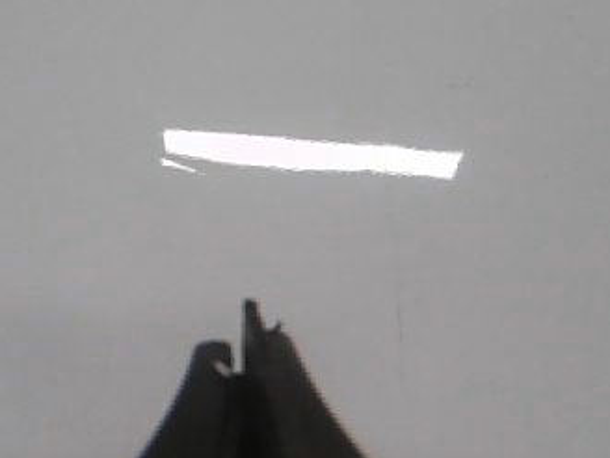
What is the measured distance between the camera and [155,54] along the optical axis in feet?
1.170

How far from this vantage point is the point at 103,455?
356 mm

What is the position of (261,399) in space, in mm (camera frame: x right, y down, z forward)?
(-5, 18, 97)

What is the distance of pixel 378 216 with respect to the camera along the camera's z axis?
0.362m

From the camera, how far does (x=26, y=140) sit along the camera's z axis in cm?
35.1

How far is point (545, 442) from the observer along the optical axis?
36.8 cm

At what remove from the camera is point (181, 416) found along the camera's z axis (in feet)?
0.306

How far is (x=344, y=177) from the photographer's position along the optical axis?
14.24 inches

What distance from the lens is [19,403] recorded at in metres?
0.353

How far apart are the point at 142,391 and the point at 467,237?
0.140m

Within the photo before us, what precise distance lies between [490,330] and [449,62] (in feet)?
0.347

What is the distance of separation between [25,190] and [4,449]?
99 millimetres

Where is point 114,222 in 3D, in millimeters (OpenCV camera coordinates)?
(-74, -2, 354)

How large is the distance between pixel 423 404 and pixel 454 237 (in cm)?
6.5

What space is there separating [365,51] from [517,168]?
0.247 feet

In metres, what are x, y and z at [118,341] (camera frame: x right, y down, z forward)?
(-0.073, 0.044, 0.355)

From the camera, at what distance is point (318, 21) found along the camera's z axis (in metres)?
0.363

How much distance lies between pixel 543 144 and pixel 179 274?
0.498 feet
